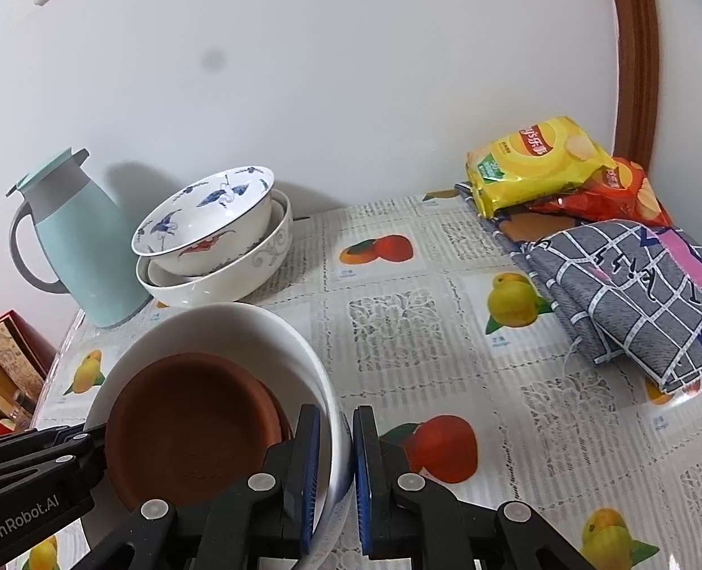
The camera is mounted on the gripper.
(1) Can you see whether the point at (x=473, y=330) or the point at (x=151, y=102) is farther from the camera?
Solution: point at (x=151, y=102)
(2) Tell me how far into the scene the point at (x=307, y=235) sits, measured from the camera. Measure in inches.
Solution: 17.5
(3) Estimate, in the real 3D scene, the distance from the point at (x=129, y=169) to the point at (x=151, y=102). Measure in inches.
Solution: 4.1
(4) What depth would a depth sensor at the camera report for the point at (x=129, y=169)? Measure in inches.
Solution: 15.9
